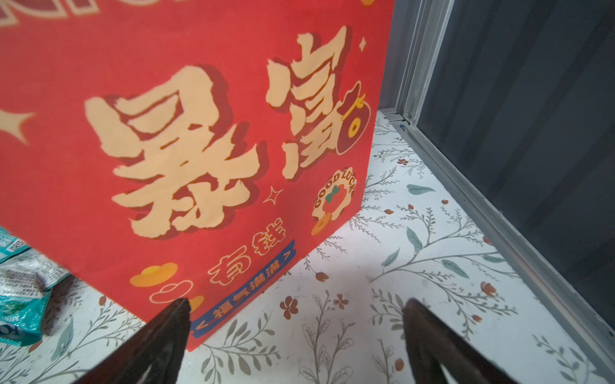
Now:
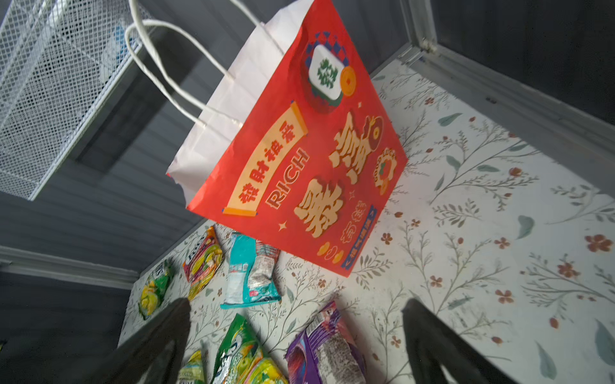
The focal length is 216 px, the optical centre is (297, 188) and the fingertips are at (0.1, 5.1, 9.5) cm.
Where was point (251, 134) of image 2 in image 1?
out of view
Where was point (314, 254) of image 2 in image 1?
[123, 277]
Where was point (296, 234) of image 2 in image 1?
[78, 189]
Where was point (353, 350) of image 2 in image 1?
out of view
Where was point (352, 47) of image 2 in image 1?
out of view
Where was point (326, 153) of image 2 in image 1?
[268, 46]
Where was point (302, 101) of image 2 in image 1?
out of view
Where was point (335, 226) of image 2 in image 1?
[209, 238]
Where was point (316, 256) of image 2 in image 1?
[128, 286]
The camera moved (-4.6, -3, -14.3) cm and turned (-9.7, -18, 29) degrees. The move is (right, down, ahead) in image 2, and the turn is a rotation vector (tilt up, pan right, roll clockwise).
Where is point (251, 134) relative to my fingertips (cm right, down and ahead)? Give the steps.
Same point in image 1: out of view, so can't triangulate
Depth by eye ≈ 17.4 cm
Right of the camera ≈ -3.7 cm
Down from the camera ≈ -4.1 cm
Offset = (right, down, depth) - fingertips = (-3.7, -4.1, 17.4) - (0.1, 5.1, 9.5) = (-3.8, -9.2, 7.9) cm
If I closed now, would that point be between the fingertips? no
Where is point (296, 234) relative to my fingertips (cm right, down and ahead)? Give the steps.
Same point in image 1: (78, 189)
Lens distortion: small
Without the rotation = (78, 189) rotated by (9.7, 18, -29) degrees = (198, 226)
Shift in x = 198 - 296 = -98 px
Pixels from centre = 198 - 297 = -99 px
Depth = (focal length · move right - pixels from centre · move ahead) / shift = (216 · (-4.6) - (-99) · (-14.3)) / (-98) = (-993.6 - 1415.7) / (-98) = -2409.3 / (-98) = 24.6 cm
Right of the camera ≈ -0.2 cm
Down from the camera ≈ 4.8 cm
Offset = (right, down, depth) - fingertips = (-0.2, 4.8, 24.6) - (0.1, 5.1, 9.5) = (-0.3, -0.3, 15.1) cm
If I closed now, would that point be between the fingertips? no
